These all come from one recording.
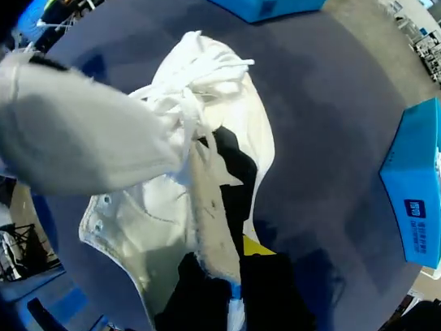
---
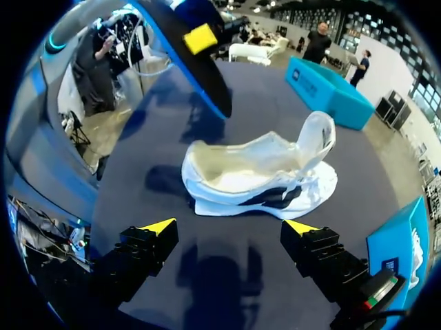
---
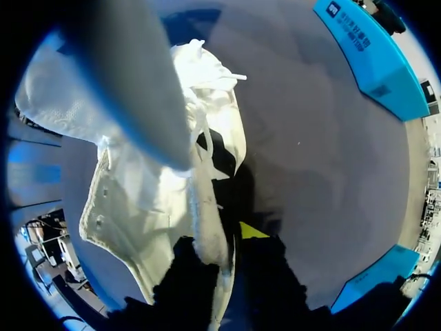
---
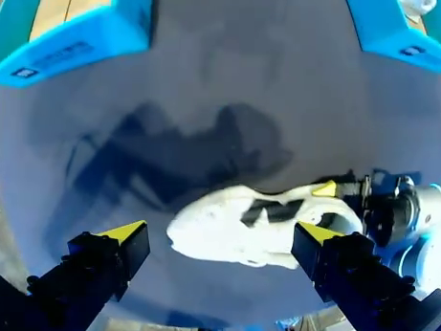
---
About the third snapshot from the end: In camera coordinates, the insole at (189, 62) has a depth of 9.3cm.
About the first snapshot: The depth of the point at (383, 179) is 23.0cm.
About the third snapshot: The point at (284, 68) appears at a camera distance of 16.5cm.
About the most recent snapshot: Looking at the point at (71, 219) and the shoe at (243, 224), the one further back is the point at (71, 219).
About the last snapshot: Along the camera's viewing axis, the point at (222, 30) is 27.9cm out.
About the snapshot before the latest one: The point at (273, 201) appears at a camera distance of 16.2cm.
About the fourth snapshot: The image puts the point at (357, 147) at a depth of 32.0cm.
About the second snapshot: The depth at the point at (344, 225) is 23.1cm.
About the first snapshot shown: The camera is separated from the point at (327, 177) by 23.3cm.
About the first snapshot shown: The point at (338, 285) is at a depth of 21.1cm.
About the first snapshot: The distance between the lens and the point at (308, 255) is 21.9cm.
